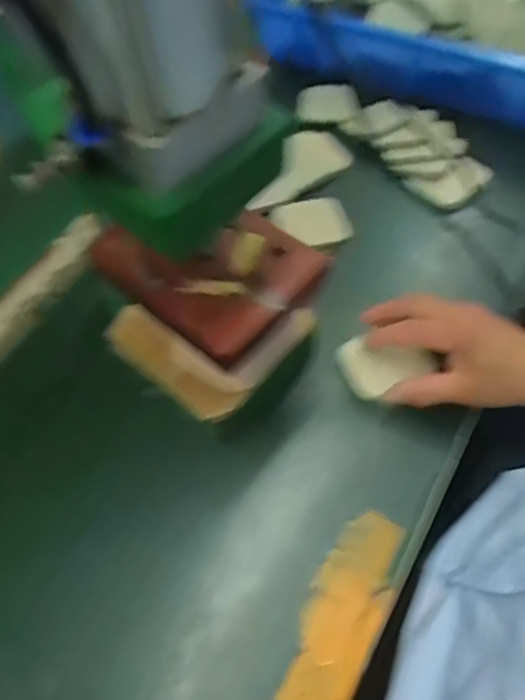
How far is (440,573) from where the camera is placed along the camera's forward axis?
470 millimetres

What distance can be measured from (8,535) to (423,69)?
2.251 feet

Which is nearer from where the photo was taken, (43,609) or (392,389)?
(392,389)

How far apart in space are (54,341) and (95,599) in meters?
0.26

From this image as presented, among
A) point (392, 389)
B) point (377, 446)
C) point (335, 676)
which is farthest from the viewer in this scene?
point (377, 446)

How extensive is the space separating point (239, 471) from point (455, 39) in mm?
545

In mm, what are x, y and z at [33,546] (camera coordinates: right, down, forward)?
(-228, 196, 546)

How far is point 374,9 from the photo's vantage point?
872 millimetres

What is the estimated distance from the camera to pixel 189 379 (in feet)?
1.39

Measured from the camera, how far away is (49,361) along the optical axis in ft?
1.75

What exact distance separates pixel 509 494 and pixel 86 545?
0.41m

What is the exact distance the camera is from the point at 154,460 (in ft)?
1.85

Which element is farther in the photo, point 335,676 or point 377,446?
point 377,446

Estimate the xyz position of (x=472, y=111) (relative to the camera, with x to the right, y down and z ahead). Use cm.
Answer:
(25.5, -28.9, 66.5)

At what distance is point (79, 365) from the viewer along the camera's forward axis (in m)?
0.54

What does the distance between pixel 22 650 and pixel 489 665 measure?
16.78 inches

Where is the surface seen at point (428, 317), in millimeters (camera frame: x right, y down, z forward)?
(129, -25, 423)

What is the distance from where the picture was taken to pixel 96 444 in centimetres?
55.9

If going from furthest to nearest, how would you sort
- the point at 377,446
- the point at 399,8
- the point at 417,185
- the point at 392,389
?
1. the point at 399,8
2. the point at 417,185
3. the point at 377,446
4. the point at 392,389

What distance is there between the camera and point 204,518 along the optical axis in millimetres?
560

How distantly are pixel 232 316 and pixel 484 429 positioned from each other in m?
0.33

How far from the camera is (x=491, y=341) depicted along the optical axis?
1.321 feet

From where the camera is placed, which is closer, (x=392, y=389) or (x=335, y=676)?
(x=335, y=676)
